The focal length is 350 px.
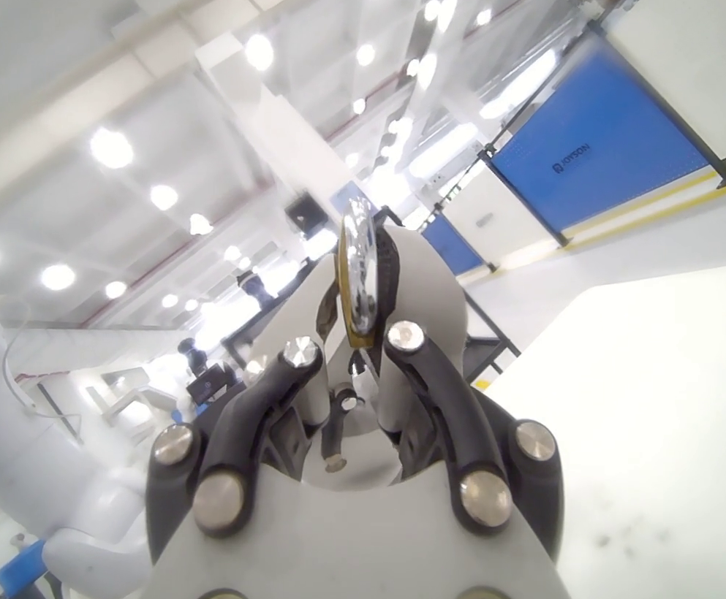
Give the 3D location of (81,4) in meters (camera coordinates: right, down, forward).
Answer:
(-1.759, -1.819, 1.866)

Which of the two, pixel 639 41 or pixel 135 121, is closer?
pixel 639 41

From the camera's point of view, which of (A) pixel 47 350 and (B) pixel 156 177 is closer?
(B) pixel 156 177

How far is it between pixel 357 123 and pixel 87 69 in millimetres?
3344

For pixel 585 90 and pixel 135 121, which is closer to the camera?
pixel 585 90

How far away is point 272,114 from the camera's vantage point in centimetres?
284.6

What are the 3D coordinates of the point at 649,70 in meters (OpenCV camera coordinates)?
(1.486, -1.173, 1.595)

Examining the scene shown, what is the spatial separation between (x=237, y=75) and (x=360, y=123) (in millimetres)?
2681

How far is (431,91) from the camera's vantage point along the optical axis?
15.385 ft

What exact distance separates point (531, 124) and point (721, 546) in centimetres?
277.6

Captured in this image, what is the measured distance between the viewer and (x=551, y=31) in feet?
15.836

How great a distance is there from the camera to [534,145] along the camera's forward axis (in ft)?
8.185

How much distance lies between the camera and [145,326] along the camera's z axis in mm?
5791

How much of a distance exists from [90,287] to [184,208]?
1.526 m

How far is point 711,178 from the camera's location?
1776mm

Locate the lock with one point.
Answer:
(355,287)

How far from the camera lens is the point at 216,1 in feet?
7.349

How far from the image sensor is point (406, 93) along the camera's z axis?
15.785ft
